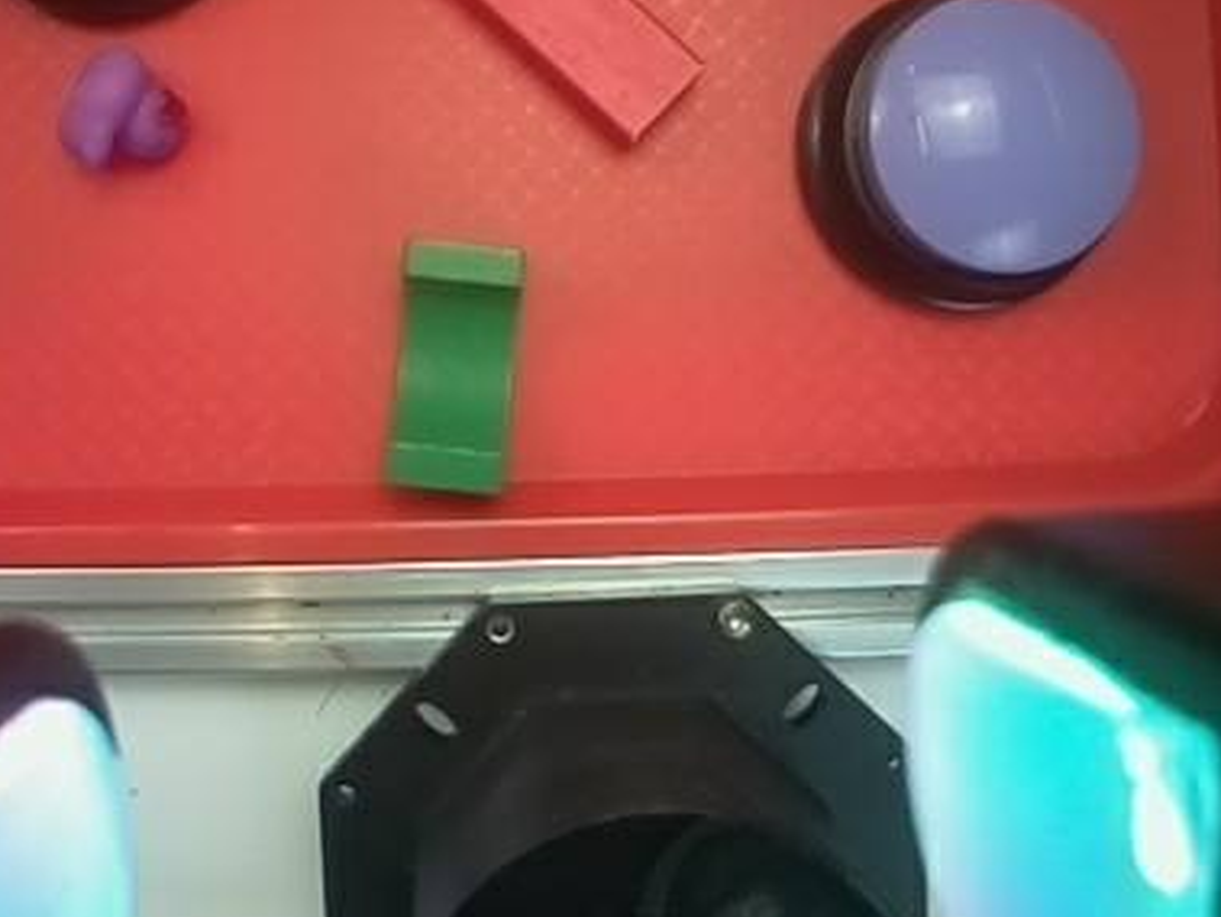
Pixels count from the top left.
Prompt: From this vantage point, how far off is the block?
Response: About 27.4 cm.

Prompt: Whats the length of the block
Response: About 6.1 cm.

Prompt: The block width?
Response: About 3.0 cm.

